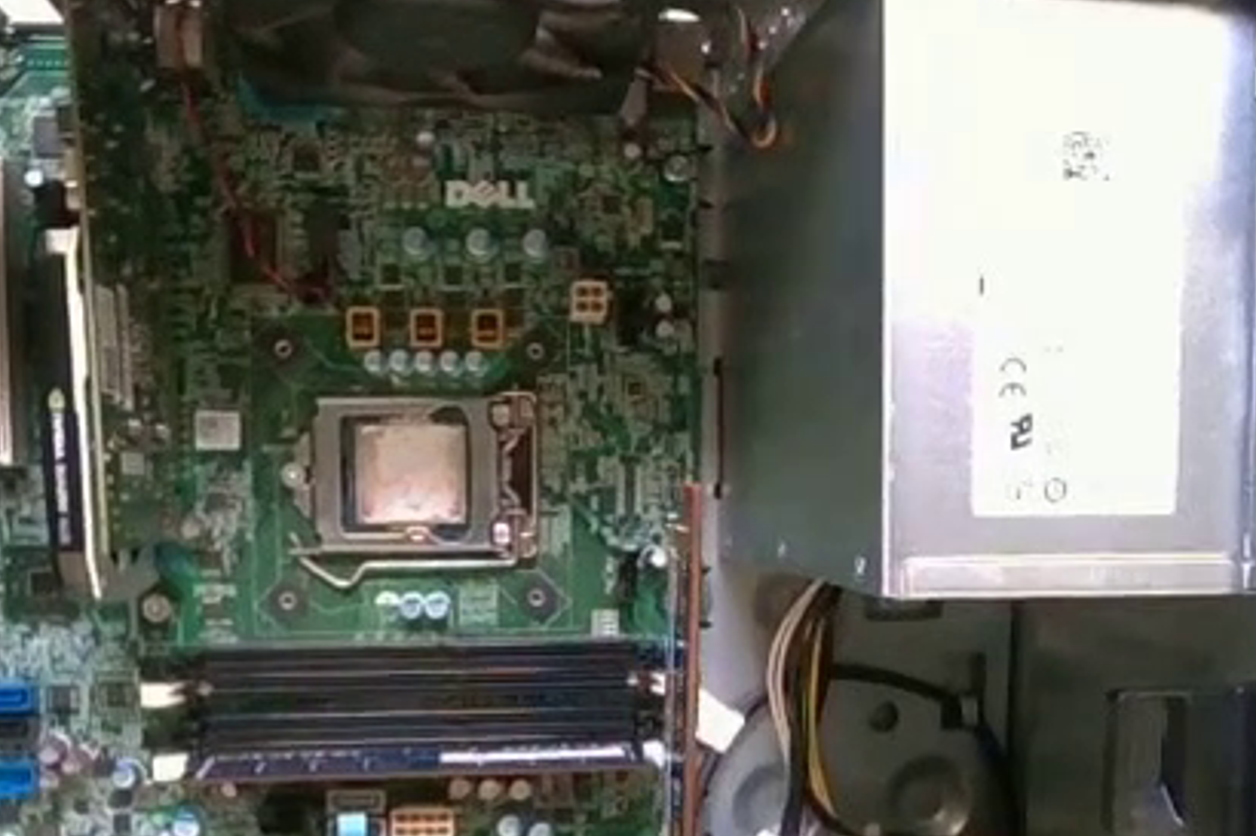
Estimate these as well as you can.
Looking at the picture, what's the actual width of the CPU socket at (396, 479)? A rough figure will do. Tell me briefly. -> I'd put it at 5 cm.
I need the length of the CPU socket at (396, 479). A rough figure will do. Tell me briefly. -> Around 7 cm long.
